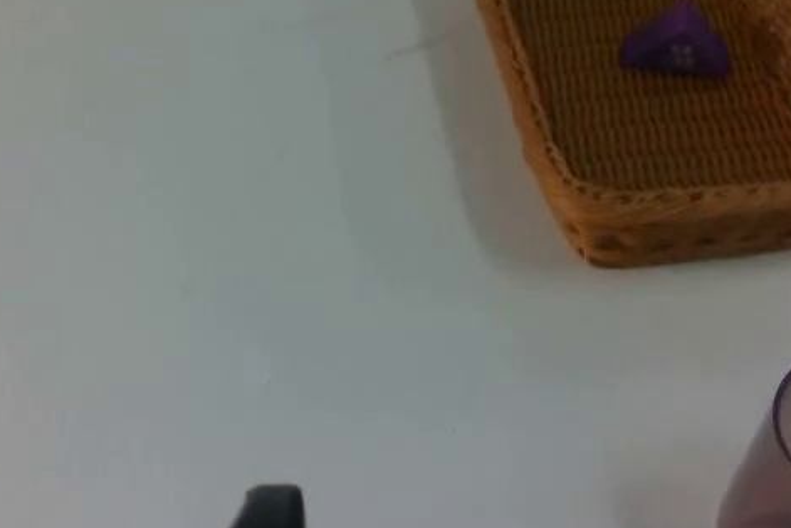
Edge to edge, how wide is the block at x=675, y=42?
Looks like 5.5 centimetres.
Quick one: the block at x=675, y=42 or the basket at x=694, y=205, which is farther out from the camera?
The farther one is the block.
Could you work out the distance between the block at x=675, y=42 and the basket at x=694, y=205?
16.4 centimetres
